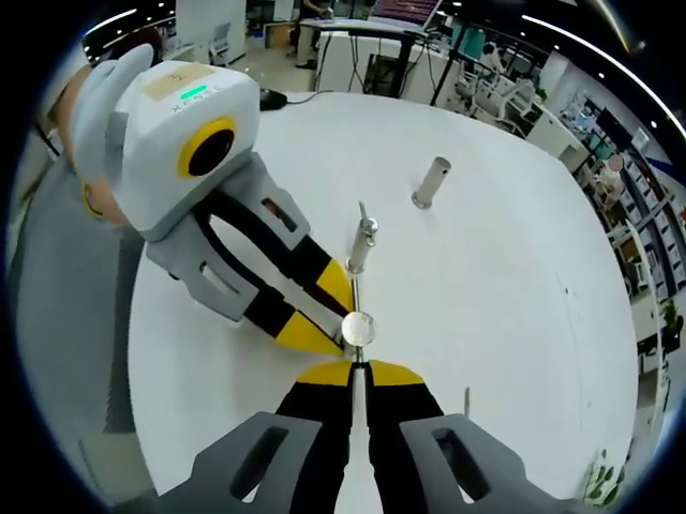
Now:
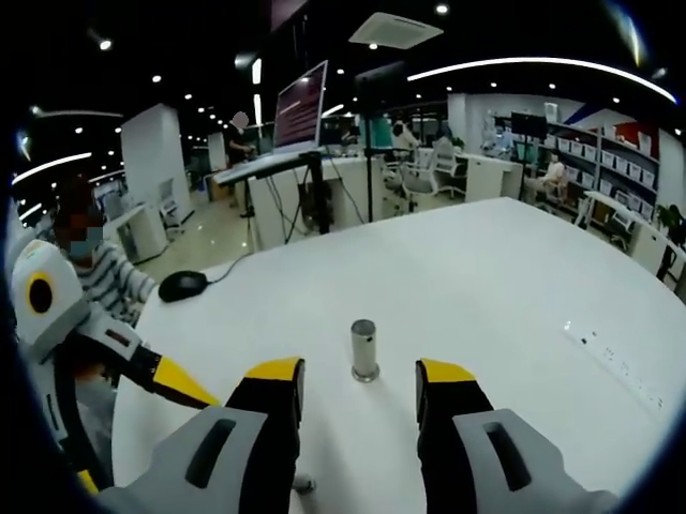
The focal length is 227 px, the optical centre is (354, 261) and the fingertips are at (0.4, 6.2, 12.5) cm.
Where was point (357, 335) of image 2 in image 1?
[437, 165]
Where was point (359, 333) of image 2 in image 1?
[440, 164]
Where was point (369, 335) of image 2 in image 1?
[445, 168]
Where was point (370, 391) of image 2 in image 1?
[423, 216]
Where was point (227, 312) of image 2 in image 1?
[308, 126]
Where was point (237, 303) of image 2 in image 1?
[318, 122]
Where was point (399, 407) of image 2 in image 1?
[441, 238]
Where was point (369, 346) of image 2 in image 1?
[441, 177]
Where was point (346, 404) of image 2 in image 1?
[402, 220]
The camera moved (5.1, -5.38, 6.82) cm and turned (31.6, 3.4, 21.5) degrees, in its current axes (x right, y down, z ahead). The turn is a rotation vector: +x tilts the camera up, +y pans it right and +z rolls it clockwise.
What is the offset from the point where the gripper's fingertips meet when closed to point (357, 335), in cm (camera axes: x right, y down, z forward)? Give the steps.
Match in image 1: (437, 165)
Lens distortion: too large to triangulate
Estimated depth ~ 16.3 cm
Right of the camera ~ 0.2 cm
Down from the camera ~ 5.5 cm
Offset = (right, down, depth) - fingertips = (0.2, 5.5, 16.3) - (0.4, 6.2, 12.5) = (-0.2, -0.7, 3.8) cm
Between the fingers? no
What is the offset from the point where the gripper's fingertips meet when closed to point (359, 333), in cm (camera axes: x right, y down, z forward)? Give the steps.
Match in image 1: (440, 164)
Lens distortion: too large to triangulate
Estimated depth ~ 16.3 cm
Right of the camera ~ 0.4 cm
Down from the camera ~ 5.4 cm
Offset = (right, down, depth) - fingertips = (0.4, 5.4, 16.3) - (0.4, 6.2, 12.5) = (0.0, -0.8, 3.8) cm
Between the fingers? no
